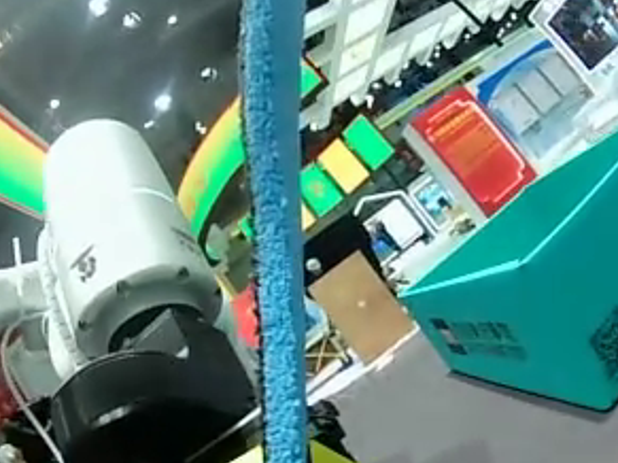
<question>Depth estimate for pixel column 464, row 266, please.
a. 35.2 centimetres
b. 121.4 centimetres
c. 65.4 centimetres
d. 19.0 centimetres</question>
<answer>c</answer>
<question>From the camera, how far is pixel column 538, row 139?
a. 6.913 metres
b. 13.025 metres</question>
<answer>a</answer>
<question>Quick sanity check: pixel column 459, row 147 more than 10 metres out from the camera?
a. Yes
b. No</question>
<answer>b</answer>
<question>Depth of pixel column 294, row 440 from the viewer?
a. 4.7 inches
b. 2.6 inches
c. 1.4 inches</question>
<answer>b</answer>
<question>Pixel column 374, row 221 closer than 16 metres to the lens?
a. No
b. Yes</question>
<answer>b</answer>
